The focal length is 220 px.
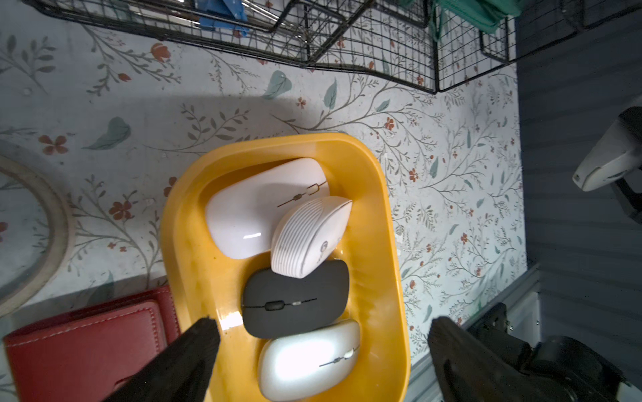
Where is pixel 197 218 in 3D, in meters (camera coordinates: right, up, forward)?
(-0.093, -0.013, 0.171)

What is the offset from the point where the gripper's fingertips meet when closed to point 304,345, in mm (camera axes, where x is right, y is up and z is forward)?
(-14, -70, 104)

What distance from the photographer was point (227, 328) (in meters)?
0.19

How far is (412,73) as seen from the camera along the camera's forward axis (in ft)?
0.99

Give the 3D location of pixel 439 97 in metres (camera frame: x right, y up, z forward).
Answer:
(0.178, 0.143, 0.336)

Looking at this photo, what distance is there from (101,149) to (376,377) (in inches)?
11.47

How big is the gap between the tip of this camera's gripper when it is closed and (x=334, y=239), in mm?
89

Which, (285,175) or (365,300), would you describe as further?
(365,300)

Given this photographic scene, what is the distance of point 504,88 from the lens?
444mm

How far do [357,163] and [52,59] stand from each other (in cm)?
20.9

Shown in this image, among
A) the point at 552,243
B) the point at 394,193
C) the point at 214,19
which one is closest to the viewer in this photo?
the point at 214,19

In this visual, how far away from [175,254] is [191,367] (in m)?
0.05

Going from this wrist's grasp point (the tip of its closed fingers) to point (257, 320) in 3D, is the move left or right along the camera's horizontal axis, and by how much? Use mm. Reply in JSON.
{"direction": "left", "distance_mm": 51}

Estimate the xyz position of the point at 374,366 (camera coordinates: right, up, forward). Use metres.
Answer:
(0.056, -0.160, 0.232)

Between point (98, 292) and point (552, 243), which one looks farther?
point (552, 243)

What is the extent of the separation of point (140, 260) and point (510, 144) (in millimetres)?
613

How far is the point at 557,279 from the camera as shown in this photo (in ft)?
1.73

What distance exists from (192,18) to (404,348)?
30.8 centimetres

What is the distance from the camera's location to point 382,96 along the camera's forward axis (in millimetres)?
277

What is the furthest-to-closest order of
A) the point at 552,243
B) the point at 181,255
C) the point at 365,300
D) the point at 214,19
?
the point at 552,243
the point at 365,300
the point at 214,19
the point at 181,255

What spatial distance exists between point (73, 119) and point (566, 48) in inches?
30.48

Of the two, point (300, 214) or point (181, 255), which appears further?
point (300, 214)

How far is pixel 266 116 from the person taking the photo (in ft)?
0.67

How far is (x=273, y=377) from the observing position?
0.19 metres

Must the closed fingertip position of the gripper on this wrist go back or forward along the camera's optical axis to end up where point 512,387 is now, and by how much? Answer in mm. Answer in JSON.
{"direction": "back", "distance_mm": 36}

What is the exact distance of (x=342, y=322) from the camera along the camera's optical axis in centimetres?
22.9

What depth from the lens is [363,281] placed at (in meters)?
0.23
